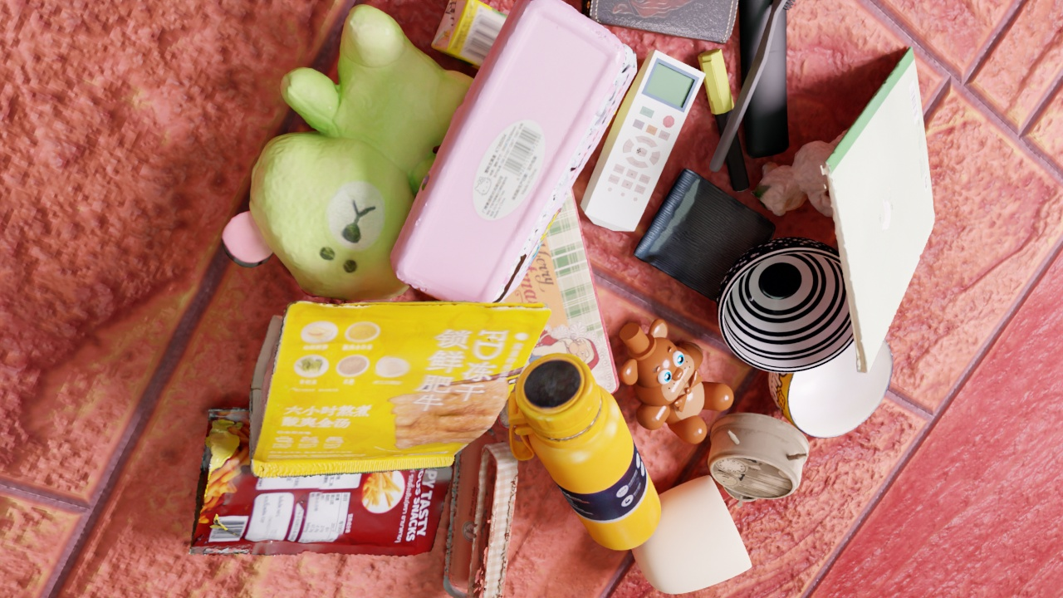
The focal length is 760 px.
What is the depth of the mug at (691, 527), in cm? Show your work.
Opposite edges: (661, 493), (705, 588)
Actual size ≈ 10.3 cm
Apparent size = sqrt((705 - 661)^2 + (588 - 493)^2) = 105 px
Distance from the camera = focal length * actual size / apparent size = 760 * 10.3 / 105 = 74.6 cm
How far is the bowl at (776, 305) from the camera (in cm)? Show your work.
Opposite edges: (717, 305), (849, 305)
Actual size ≈ 11.5 cm
Apparent size = 849 - 717 = 132 px
Distance from the camera = focal length * actual size / apparent size = 760 * 11.5 / 132 = 66.2 cm
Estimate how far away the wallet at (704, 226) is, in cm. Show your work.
Opposite edges: (674, 182), (770, 238)
Actual size ≈ 9.9 cm
Apparent size = sqrt((770 - 674)^2 + (238 - 182)^2) = 111 px
Distance from the camera = focal length * actual size / apparent size = 760 * 9.9 / 111 = 67.8 cm
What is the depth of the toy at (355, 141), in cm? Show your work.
Opposite edges: (404, 31), (304, 291)
Actual size ≈ 19.5 cm
Apparent size = sqrt((404 - 304)^2 + (291 - 31)^2) = 279 px
Distance from the camera = focal length * actual size / apparent size = 760 * 19.5 / 279 = 53.1 cm
